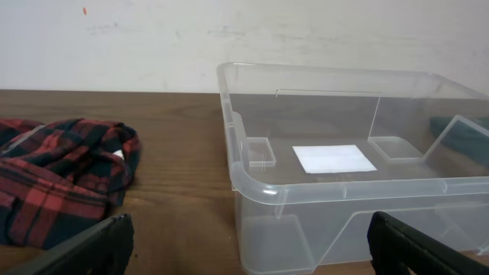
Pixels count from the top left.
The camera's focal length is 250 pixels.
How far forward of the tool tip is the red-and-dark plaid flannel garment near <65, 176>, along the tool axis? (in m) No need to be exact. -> 0.16 meters
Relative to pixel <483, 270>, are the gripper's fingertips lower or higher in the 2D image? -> higher
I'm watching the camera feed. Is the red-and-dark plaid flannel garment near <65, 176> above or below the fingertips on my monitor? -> above
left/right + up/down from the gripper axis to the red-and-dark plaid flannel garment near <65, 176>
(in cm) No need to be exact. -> left: 20 centimeters; down: 9 centimeters
